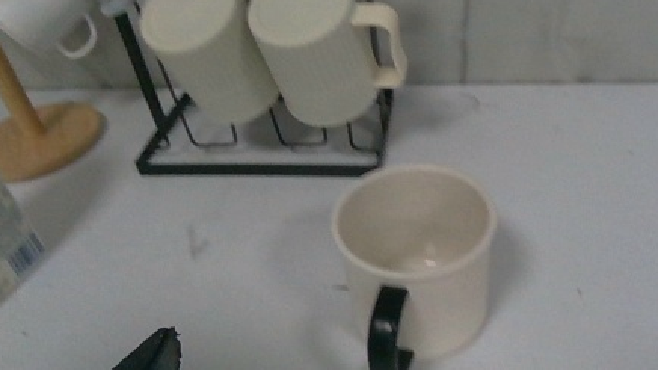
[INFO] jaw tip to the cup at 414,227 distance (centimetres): 31.3
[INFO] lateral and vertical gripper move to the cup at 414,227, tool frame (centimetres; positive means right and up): [3.3, -15.5]
